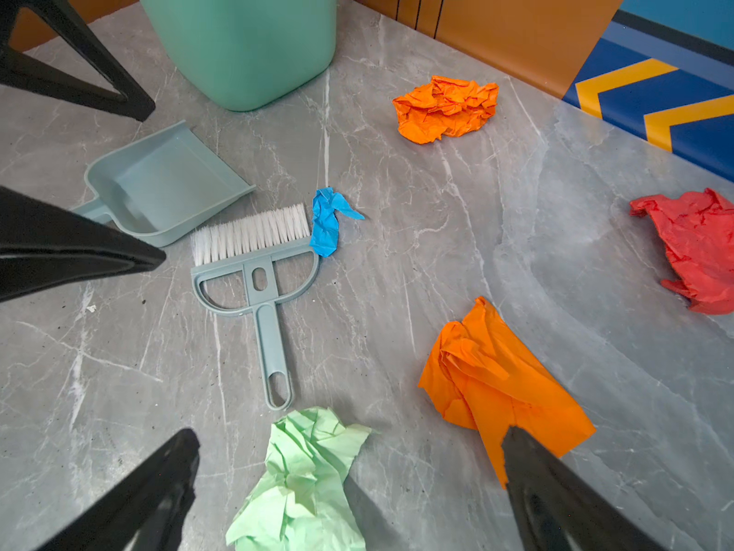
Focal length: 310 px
Looking at the picture, are the fingertips to the right or to the left of the orange scrap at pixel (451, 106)?
[a] left
[b] right
[a] left
Moving right, would the gripper be retreating from the dustpan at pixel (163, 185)?
[a] Yes
[b] No
[a] Yes
